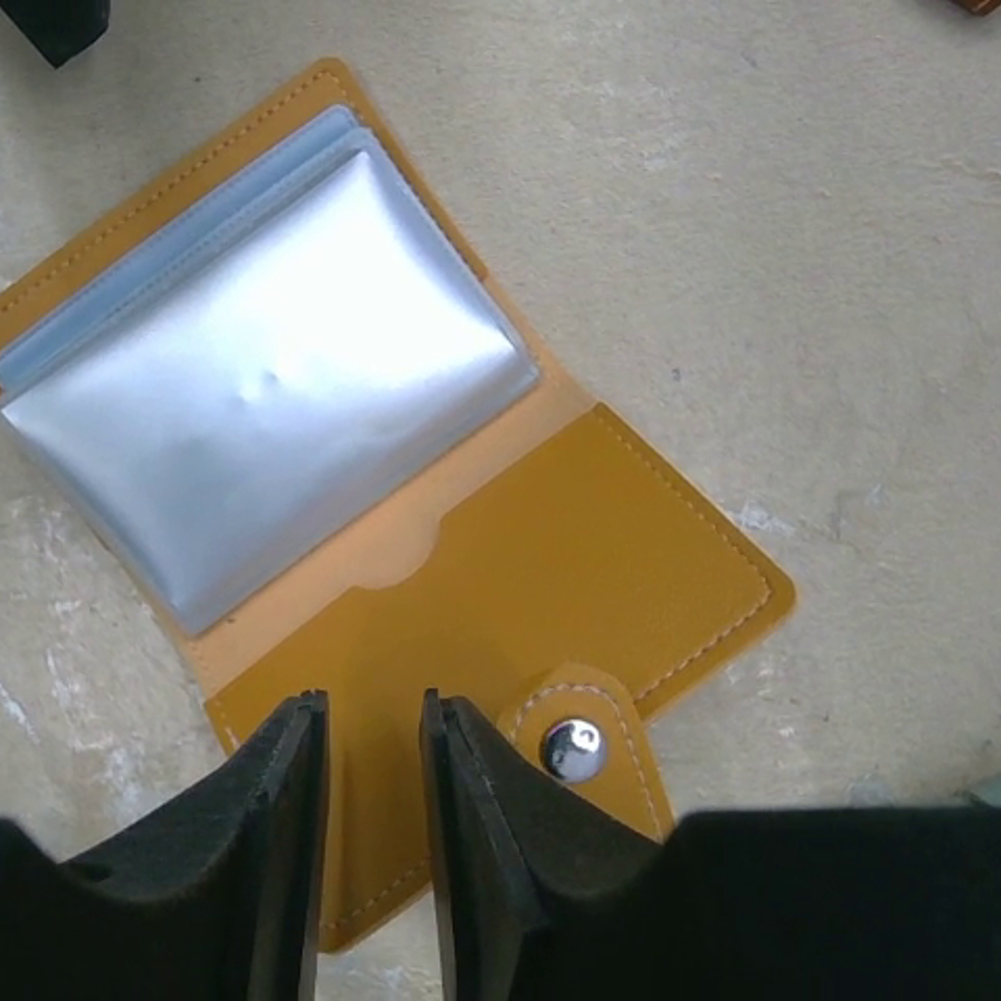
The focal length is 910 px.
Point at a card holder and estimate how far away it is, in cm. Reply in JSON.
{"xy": [530, 578], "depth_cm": 16.9}
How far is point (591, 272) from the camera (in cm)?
20.2
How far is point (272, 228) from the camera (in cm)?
18.5
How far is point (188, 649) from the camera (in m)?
0.199
